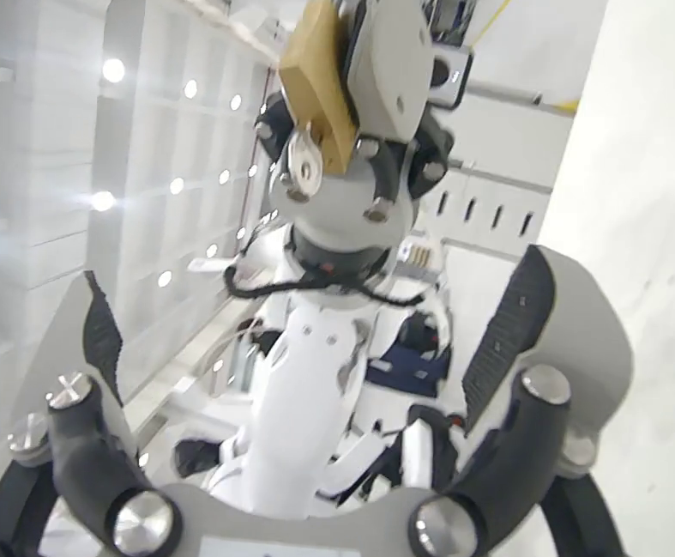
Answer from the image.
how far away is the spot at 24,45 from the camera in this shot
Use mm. 3282 mm.
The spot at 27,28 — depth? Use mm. 3223 mm.
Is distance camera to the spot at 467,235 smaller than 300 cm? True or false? True.
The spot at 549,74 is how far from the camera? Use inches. 104.1 in.
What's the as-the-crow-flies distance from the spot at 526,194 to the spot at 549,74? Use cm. 121.1 cm.
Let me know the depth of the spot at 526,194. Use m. 1.995 m.
